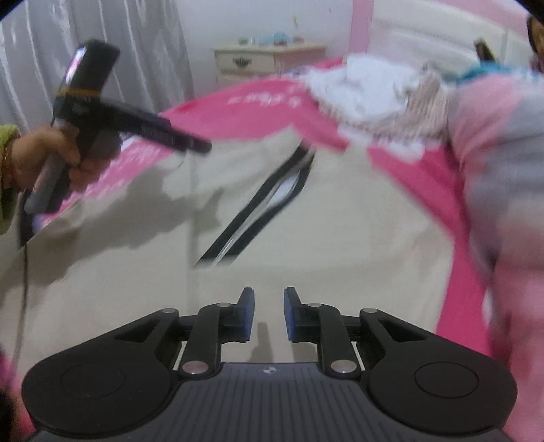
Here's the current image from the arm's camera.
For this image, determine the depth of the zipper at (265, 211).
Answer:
31.6 centimetres
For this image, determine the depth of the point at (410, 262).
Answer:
23.3 centimetres
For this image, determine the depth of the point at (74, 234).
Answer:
29.2 centimetres
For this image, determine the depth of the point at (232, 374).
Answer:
5.5 centimetres
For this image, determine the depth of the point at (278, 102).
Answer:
57.8 centimetres
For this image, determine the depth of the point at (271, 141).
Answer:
39.1 centimetres
